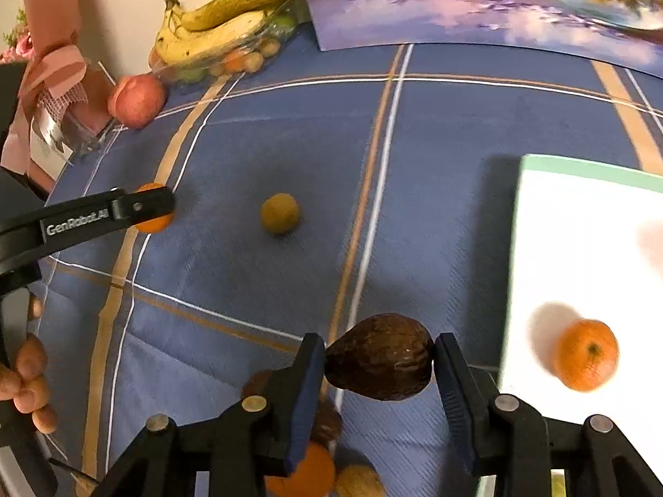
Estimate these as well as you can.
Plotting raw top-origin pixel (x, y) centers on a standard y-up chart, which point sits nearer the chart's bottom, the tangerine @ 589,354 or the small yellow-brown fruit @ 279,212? the small yellow-brown fruit
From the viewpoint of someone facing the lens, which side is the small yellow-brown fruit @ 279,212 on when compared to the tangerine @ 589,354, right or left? right
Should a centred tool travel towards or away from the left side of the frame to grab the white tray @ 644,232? away from
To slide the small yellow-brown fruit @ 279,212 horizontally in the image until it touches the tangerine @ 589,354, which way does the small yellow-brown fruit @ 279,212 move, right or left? right
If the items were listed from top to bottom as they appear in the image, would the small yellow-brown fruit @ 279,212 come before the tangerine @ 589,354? yes
